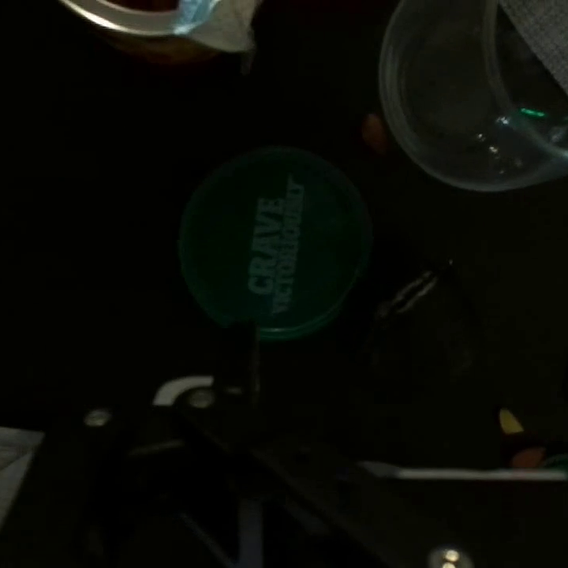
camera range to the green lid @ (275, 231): 0.261m
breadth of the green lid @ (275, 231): 0.083m
